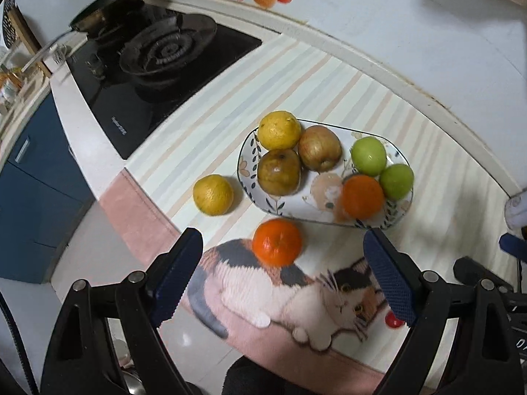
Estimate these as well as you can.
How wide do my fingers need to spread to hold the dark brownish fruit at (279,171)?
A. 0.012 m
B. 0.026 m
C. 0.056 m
C.
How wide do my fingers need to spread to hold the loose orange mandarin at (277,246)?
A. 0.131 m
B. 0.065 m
B.
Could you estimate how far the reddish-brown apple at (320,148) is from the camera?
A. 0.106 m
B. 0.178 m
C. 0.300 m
C.
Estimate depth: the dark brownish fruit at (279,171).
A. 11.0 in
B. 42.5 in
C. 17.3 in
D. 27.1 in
A.
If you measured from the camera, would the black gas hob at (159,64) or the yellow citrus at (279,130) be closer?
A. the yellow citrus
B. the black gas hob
A.
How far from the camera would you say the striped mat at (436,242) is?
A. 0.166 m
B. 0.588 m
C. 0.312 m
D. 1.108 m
C.
